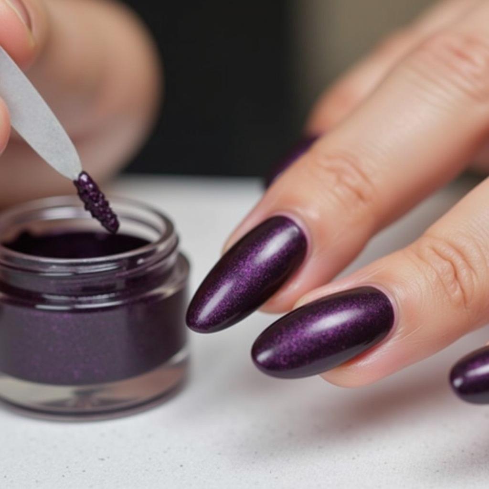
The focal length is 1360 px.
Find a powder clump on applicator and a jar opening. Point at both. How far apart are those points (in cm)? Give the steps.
Powder clump on applicator: at (96, 202), depth ≈ 19.7 cm
Jar opening: at (73, 244), depth ≈ 21.7 cm
Offset across the image ≈ 0.8 cm
Depth offset = 21.7 - 19.7 = 2.0 cm
Distance = √(offset across the image² + depth offset²) = √(0.8² + 2.0²) = 2.2 cm
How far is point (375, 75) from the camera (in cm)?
28.4
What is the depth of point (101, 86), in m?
0.28
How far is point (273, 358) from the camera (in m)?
0.18
